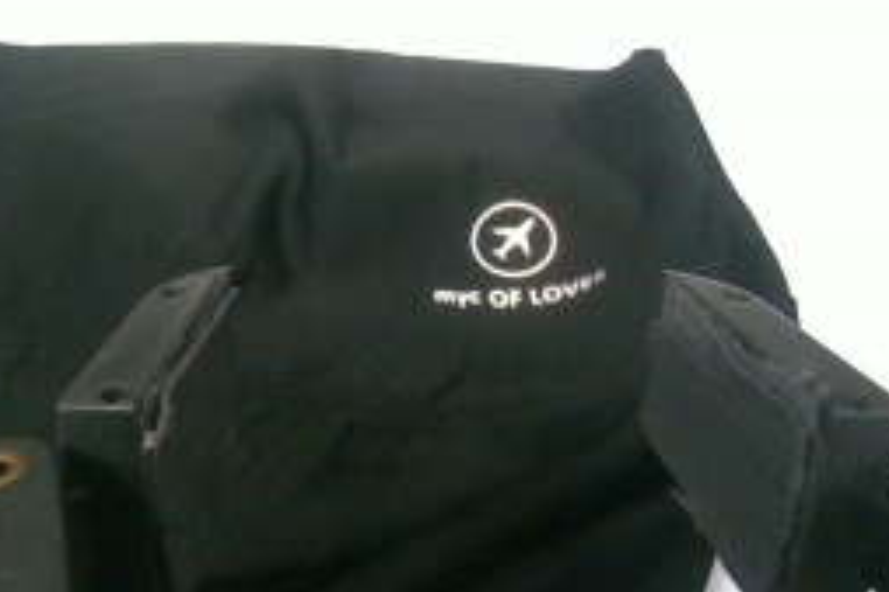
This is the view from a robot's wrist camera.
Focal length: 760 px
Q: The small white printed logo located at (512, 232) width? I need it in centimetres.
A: 2.3 centimetres
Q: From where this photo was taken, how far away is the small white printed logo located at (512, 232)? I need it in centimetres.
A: 21.4 centimetres
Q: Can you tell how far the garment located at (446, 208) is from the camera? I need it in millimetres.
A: 221 millimetres
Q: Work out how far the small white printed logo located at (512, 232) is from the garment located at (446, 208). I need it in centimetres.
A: 2.1 centimetres
